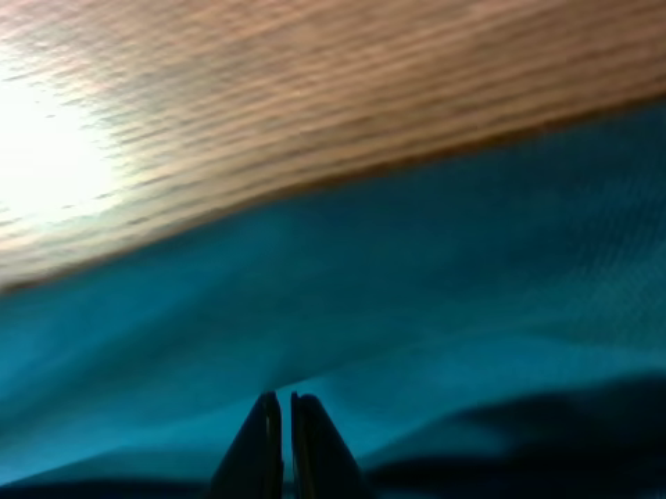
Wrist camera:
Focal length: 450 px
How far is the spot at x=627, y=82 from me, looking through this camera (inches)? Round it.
4 in
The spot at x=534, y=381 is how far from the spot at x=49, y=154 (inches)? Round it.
5 in
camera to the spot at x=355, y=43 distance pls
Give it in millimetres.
96 mm
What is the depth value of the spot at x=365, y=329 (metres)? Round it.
0.12 m
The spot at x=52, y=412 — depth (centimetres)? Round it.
14 cm
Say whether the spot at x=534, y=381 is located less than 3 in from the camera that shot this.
no
